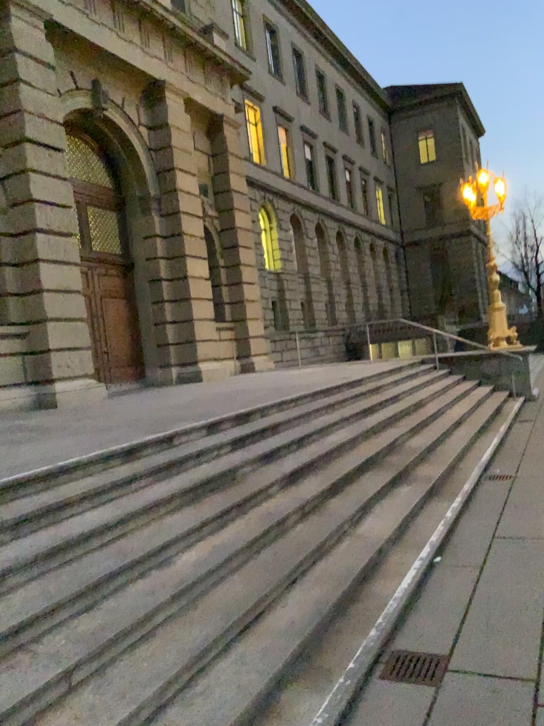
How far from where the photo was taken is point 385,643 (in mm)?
3402

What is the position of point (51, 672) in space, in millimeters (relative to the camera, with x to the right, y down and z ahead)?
(-918, 1323, 2520)

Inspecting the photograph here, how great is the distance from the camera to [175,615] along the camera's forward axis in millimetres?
3119

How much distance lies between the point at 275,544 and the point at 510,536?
81.9 inches

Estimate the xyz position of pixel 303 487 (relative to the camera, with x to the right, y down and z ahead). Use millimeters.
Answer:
(260, 1062, 4832)

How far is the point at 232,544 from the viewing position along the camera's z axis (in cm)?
379

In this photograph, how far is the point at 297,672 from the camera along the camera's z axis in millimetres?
2973

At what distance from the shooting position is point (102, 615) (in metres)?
2.95

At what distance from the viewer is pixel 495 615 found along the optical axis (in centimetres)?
363

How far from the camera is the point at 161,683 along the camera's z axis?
2.56 m

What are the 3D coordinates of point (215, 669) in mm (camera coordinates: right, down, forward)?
(-254, 1442, 2771)

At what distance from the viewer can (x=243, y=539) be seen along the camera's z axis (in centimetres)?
389

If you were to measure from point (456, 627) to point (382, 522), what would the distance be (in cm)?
129

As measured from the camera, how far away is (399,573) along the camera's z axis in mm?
4227
